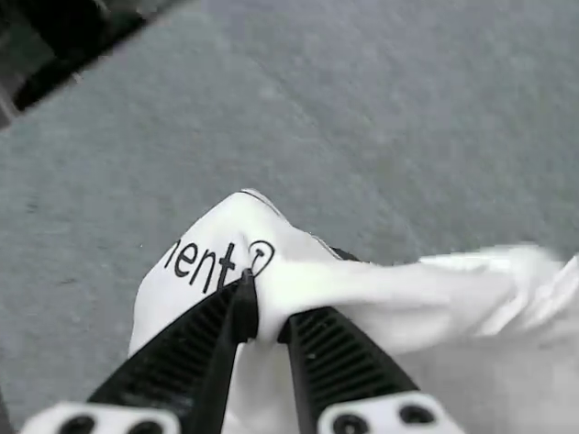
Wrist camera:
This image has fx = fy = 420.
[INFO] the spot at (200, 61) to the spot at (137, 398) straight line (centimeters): 35.0
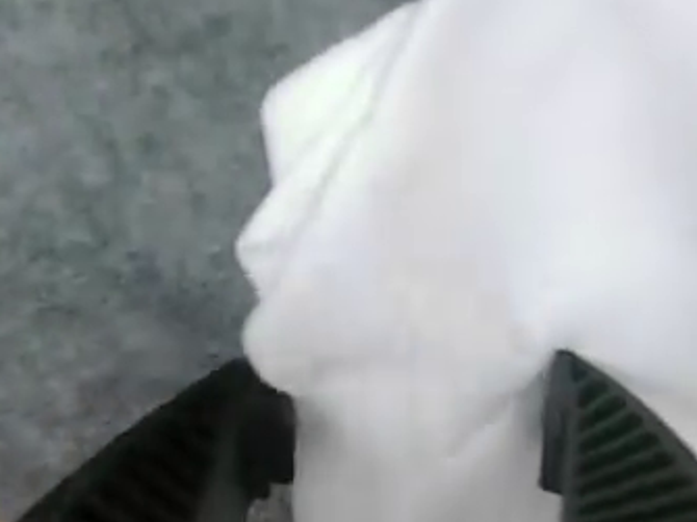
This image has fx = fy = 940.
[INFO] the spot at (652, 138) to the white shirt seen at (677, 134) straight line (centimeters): 0.3
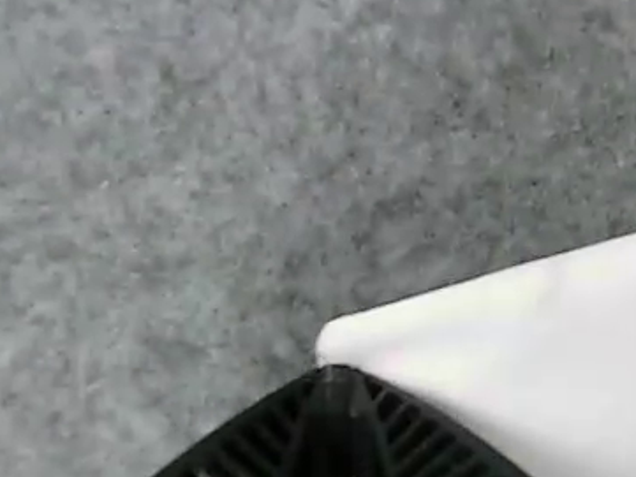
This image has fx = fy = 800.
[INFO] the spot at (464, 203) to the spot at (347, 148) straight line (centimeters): 2.0
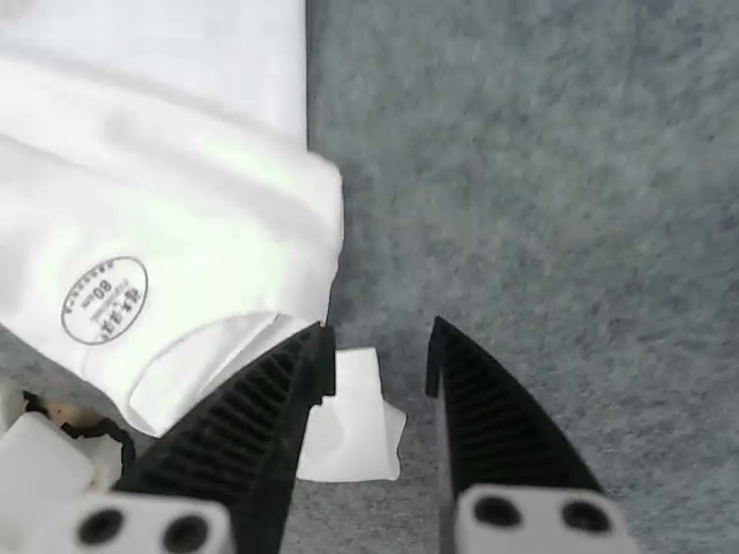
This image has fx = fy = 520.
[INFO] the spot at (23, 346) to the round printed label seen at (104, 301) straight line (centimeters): 6.4
